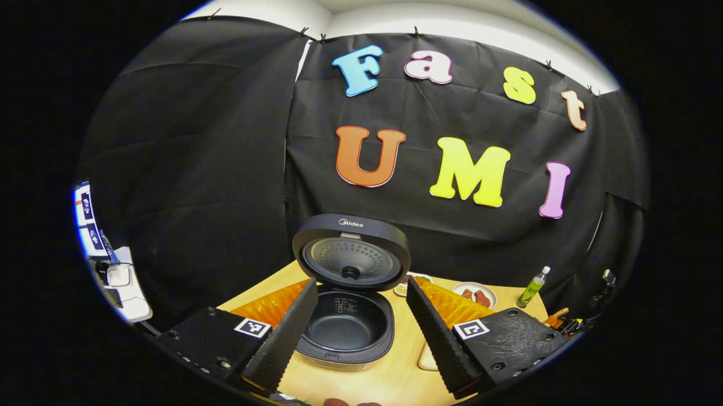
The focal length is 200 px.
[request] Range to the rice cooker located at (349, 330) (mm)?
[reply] Somewhere near 384 mm.
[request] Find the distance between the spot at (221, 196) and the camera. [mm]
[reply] About 663 mm.
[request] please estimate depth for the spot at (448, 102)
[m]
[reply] I'd say 0.666 m.
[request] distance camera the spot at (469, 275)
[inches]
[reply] Somewhere near 29.5 in.
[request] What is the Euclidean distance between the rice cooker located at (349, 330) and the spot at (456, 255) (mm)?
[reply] Approximately 597 mm.
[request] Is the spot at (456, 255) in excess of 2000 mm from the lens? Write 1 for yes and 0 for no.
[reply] 0
